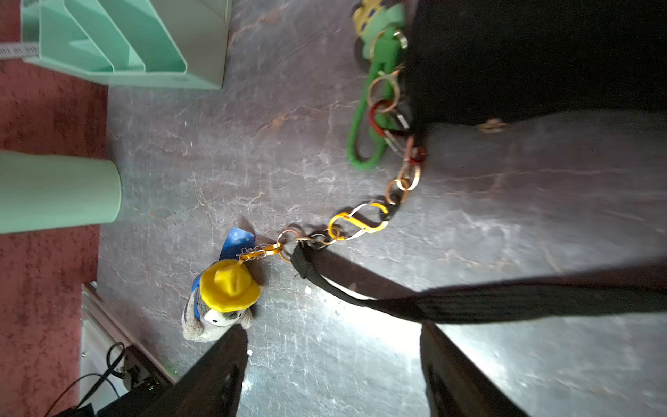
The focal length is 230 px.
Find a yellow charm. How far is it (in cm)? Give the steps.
Pixel: (228, 285)
Endpoints: (212, 265), (242, 309)
Size in pixels = sqrt((242 - 212)^2 + (309 - 265)^2) = 53 px
Physical size ≈ 5.1 cm
Depth = focal length * physical size / size in pixels = 230 * 5.1 / 53 = 22.1 cm
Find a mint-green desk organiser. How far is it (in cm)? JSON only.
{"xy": [114, 42], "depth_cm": 30.3}
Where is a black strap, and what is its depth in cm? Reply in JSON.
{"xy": [505, 301], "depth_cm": 15.4}
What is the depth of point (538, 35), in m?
0.129
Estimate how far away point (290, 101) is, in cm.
23.2
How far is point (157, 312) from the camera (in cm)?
36.2
